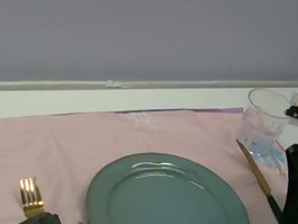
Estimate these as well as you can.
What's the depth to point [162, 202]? Point [162, 202] sits about 594 millimeters away.
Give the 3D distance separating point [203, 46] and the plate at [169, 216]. I get 401 millimeters.
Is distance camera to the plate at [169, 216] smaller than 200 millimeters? nope
